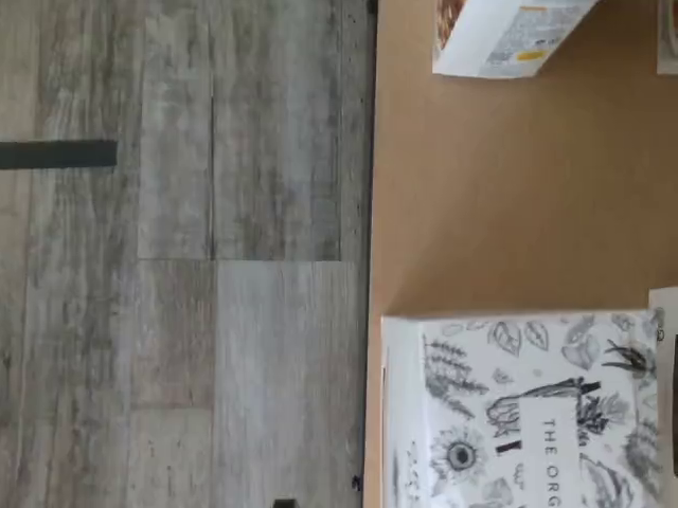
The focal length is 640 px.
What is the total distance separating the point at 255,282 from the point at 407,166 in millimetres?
134

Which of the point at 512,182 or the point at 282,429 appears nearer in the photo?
the point at 512,182

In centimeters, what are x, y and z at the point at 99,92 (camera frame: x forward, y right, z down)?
(43.3, -16.7, -11.6)

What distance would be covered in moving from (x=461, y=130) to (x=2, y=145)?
0.303 meters

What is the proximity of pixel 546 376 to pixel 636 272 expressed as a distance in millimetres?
216

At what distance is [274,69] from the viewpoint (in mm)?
436

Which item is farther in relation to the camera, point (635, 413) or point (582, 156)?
point (582, 156)

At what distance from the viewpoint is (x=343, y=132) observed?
43.4 cm

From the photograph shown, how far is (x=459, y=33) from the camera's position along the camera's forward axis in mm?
304

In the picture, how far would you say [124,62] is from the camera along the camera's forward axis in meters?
0.434

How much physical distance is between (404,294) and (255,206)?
0.133 metres

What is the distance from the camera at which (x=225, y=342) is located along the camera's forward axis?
1.382 feet

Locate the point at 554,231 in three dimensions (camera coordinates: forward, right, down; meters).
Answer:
(0.355, 0.114, -0.019)

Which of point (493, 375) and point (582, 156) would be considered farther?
point (582, 156)

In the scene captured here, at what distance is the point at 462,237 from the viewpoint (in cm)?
35.4

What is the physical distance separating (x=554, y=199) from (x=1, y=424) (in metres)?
0.370

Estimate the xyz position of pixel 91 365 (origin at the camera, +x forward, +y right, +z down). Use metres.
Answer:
(0.418, -0.167, 0.065)

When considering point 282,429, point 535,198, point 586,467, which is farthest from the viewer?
point 282,429

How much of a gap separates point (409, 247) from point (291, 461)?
16.7 cm

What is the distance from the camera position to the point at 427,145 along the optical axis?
1.176ft

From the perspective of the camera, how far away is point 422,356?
6.77 inches

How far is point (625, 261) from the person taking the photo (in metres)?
0.354

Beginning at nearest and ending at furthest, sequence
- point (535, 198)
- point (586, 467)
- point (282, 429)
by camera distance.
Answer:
point (586, 467) < point (535, 198) < point (282, 429)
